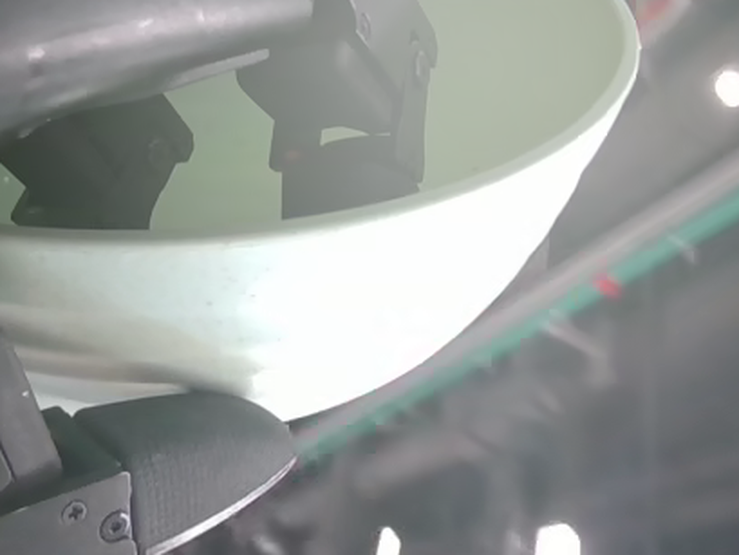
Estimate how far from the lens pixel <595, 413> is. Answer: 355 cm.
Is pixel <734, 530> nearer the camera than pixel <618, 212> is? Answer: Yep.
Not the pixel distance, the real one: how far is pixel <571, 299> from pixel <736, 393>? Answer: 89 cm.
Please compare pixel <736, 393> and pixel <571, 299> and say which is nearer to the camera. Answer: Pixel <736, 393>.
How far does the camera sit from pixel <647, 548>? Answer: 322 cm.
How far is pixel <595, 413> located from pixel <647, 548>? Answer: 63 cm.
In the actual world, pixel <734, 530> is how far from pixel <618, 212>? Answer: 150 cm.
